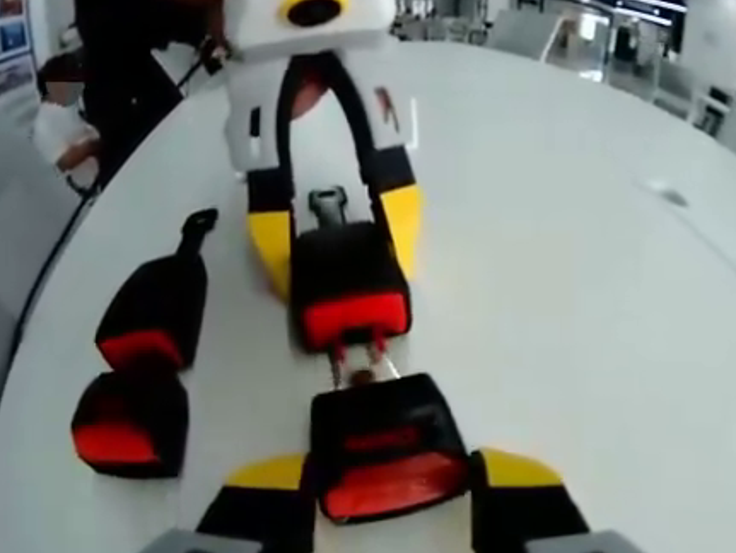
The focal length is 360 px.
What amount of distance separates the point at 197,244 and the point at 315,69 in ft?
0.468

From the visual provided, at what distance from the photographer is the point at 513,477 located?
0.080 m

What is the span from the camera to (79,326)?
0.186 m

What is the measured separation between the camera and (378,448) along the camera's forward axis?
0.100 metres

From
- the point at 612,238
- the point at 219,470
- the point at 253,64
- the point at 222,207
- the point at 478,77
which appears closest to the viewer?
the point at 219,470

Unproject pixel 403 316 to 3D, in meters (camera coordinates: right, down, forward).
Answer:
(0.015, 0.017, 0.154)

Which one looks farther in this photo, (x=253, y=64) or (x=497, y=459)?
(x=253, y=64)

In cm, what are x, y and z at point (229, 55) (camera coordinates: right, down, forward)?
(-6.9, -11.1, 14.6)

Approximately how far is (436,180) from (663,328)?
0.204 meters

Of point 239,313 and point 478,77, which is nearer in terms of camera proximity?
point 239,313

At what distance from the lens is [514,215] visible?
0.243m

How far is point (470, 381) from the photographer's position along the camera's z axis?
14.8 centimetres

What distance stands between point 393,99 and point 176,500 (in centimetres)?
20.8

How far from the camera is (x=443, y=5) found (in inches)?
174.51

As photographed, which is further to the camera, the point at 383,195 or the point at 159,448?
the point at 383,195

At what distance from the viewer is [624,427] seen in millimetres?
119

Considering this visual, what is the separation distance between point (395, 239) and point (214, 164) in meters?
0.274

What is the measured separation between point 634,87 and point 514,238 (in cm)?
547.3

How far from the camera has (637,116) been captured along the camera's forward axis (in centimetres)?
52.5

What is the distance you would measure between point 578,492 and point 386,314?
10.9cm

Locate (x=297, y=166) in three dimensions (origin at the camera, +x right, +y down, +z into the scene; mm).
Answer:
(-66, -103, 323)

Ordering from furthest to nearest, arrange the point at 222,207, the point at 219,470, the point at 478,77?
the point at 478,77, the point at 222,207, the point at 219,470

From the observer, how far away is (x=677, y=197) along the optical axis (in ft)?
0.909
